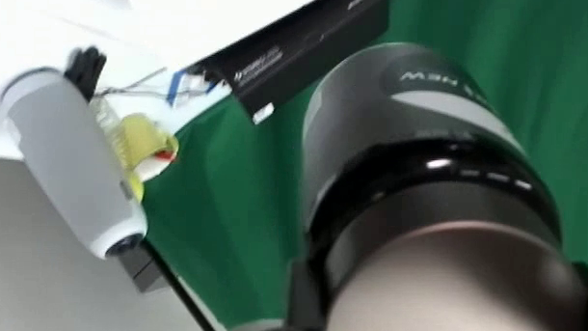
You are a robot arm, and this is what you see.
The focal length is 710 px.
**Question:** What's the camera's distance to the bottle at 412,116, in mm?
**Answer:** 174mm

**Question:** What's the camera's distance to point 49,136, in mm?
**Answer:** 970mm

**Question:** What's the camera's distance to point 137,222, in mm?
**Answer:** 960mm

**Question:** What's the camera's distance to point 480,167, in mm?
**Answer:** 155mm

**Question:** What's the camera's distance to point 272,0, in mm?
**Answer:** 731mm

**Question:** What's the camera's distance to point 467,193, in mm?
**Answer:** 144mm

